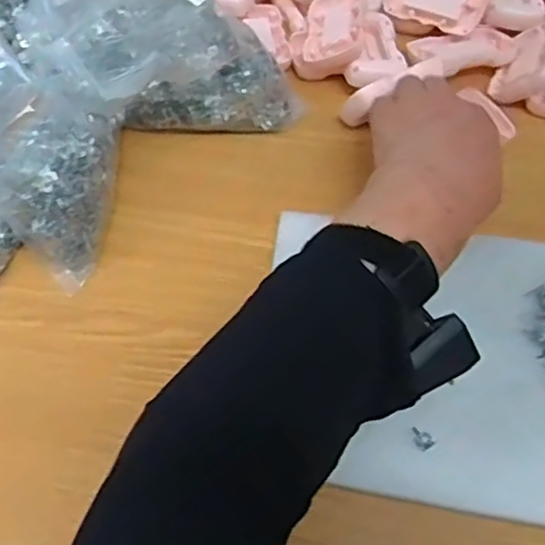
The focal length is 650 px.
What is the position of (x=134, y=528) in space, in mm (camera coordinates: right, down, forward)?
(-57, 101, 277)

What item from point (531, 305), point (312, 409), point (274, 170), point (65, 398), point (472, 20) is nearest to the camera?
point (312, 409)

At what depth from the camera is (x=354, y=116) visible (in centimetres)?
54.8

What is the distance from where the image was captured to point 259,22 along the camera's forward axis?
60.9cm

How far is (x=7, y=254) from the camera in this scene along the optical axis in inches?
18.31

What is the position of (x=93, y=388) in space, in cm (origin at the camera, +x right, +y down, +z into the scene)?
(-11.8, 7.4, 43.0)

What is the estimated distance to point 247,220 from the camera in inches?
20.60

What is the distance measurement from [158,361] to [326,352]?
152 millimetres

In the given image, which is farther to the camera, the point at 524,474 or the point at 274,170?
the point at 274,170

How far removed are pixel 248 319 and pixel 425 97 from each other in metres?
0.236

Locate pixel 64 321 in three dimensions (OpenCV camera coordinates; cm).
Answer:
(-14.6, 3.3, 45.0)

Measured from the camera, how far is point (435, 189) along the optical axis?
1.244ft

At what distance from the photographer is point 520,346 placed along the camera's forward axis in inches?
18.33

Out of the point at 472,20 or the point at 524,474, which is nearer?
the point at 524,474

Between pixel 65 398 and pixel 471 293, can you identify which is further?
pixel 471 293

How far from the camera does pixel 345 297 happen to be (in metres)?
0.335

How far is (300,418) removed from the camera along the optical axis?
0.321 m

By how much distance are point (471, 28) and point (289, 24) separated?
169 mm

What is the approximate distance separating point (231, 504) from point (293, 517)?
0.028 meters

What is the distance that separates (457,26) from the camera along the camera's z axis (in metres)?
0.607

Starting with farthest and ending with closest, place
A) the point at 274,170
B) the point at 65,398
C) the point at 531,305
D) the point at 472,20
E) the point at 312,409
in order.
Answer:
the point at 472,20 → the point at 274,170 → the point at 531,305 → the point at 65,398 → the point at 312,409

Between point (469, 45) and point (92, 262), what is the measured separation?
1.312ft

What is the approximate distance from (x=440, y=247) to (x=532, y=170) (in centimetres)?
23.0
